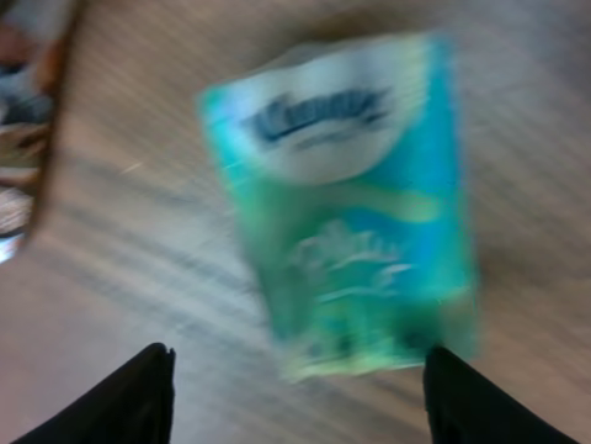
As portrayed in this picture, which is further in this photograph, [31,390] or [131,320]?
[31,390]

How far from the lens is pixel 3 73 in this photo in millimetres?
97

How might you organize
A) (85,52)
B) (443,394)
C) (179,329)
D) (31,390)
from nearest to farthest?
1. (443,394)
2. (85,52)
3. (179,329)
4. (31,390)

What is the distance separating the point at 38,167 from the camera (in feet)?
0.398

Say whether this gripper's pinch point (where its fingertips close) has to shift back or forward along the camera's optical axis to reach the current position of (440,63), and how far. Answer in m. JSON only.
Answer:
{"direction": "back", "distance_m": 0.019}

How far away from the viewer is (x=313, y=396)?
0.446 ft

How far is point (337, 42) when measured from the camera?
10.0cm

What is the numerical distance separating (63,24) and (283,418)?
0.139m

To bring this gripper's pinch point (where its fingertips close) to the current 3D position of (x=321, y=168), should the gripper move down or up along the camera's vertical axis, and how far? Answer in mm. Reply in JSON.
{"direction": "up", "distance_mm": 46}

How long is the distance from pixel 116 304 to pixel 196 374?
37 mm

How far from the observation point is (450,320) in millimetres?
92

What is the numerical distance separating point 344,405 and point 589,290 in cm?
8.3

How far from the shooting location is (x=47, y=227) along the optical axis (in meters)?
0.135

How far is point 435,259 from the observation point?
0.087 meters

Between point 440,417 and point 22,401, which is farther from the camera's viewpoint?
point 22,401

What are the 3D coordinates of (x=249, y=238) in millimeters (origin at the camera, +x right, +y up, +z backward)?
(-11, -4, -93)

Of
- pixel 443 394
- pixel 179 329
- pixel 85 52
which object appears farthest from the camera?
pixel 179 329

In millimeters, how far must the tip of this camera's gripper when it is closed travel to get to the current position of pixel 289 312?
13

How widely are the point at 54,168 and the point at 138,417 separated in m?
0.086

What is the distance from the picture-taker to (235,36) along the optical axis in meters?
0.104

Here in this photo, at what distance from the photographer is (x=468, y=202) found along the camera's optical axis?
0.106 metres

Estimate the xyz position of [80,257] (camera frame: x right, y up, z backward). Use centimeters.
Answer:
(-7.2, -1.2, -13.6)

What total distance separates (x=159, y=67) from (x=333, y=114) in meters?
0.058

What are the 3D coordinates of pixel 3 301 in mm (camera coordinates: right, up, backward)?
(-107, -29, -149)

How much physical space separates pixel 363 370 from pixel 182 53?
96mm

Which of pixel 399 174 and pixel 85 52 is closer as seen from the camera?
pixel 399 174

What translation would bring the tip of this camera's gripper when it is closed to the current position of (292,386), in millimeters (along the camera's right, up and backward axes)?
(-4, -22, -41)
